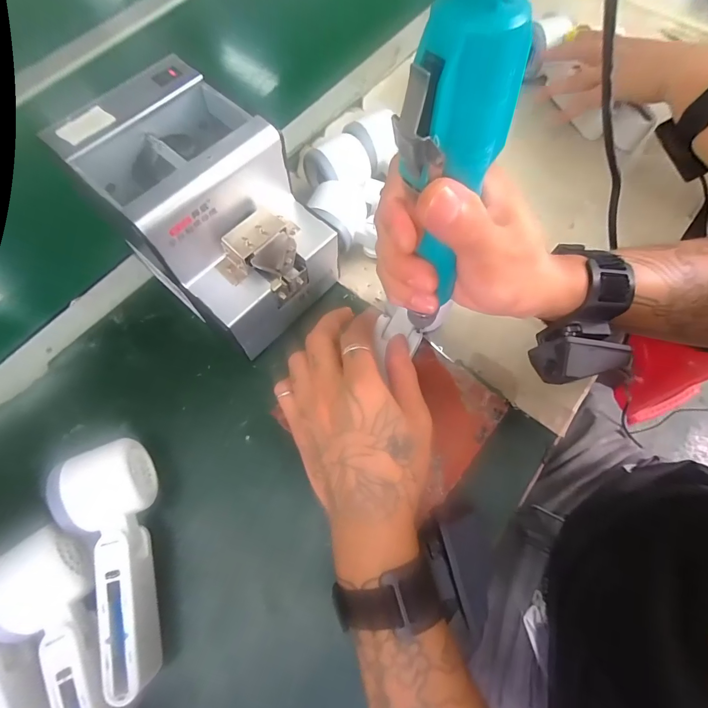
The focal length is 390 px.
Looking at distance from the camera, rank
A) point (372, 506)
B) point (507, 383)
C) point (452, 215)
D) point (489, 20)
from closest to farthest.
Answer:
point (489, 20) → point (452, 215) → point (372, 506) → point (507, 383)

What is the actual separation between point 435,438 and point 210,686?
24.5cm

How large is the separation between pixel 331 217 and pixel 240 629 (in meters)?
0.35

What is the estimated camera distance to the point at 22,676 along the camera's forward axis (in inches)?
10.40

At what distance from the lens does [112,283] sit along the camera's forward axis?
39.3 cm

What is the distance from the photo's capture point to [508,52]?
13.1 cm

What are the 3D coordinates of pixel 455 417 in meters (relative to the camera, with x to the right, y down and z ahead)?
(0.081, 0.050, 0.309)

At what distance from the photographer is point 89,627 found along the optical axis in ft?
0.88

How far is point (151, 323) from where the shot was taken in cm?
38.4

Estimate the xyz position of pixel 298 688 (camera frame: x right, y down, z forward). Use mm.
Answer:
(-39, 239, 278)

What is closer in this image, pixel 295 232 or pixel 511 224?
pixel 511 224

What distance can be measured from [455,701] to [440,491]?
0.12 meters

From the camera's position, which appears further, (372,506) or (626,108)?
(626,108)

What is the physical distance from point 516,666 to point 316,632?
0.811 feet

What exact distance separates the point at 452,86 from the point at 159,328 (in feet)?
1.12

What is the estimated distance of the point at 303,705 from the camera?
27.3cm

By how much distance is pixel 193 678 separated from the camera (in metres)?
0.28

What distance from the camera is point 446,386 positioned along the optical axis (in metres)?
0.32

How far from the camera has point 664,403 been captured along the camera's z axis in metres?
0.90

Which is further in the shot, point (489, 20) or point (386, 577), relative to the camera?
point (386, 577)

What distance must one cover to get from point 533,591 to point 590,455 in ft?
0.56

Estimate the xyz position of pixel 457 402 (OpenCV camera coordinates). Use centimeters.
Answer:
(8.4, 3.9, 31.4)

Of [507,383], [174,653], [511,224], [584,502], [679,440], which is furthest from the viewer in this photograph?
[679,440]
